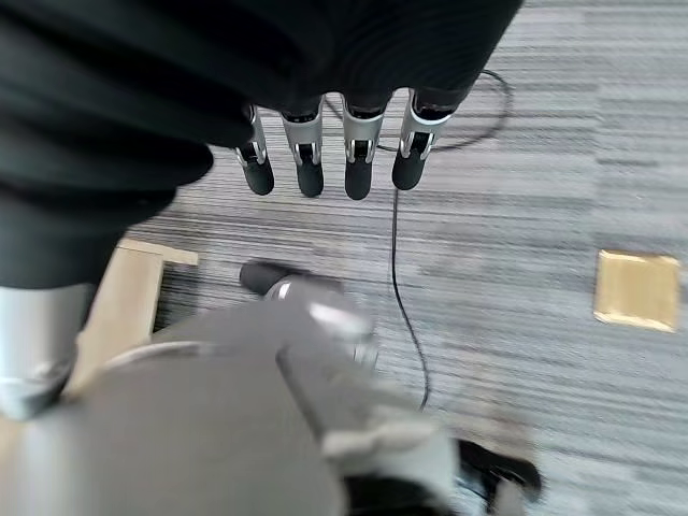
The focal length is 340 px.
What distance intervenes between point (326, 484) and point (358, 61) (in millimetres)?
112

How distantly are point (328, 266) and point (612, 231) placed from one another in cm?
43.9

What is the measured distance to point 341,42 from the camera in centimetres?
6.1

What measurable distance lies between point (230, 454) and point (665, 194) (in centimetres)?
68.6

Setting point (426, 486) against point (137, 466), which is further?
point (426, 486)

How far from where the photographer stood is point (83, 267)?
0.067m

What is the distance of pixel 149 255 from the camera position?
0.558 meters

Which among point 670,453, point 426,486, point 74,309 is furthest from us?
point 670,453

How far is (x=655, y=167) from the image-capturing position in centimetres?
50.5

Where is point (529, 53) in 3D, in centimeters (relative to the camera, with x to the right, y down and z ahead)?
(32.8, -35.9, 55.1)

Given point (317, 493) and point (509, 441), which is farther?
point (509, 441)

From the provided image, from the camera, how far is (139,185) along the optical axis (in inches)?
2.16

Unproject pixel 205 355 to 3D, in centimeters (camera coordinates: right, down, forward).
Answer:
(-5.1, 3.4, 14.2)

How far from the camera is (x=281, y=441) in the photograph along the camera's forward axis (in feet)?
0.359

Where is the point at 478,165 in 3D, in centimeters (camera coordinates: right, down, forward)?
(24.7, -17.9, 55.6)

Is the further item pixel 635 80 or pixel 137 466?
pixel 635 80

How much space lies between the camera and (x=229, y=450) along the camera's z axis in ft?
0.334

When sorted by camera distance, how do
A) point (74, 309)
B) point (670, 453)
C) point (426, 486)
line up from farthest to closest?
1. point (670, 453)
2. point (426, 486)
3. point (74, 309)

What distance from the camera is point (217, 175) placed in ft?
2.177

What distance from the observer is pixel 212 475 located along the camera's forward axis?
0.094 meters

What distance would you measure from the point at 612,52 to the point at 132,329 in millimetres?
871

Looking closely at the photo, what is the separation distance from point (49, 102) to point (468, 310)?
572 millimetres

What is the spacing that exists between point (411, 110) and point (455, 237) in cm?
46.7
